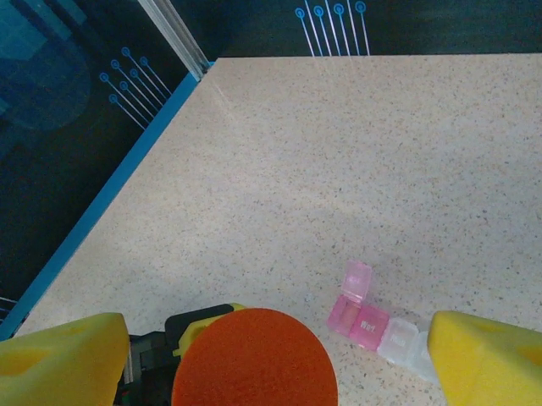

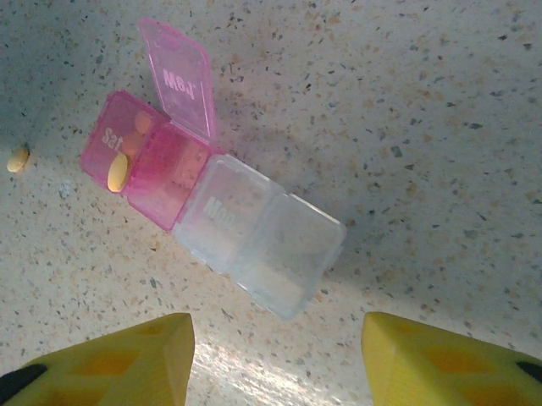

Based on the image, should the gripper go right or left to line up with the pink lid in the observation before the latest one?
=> right
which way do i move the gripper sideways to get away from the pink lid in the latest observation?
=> right
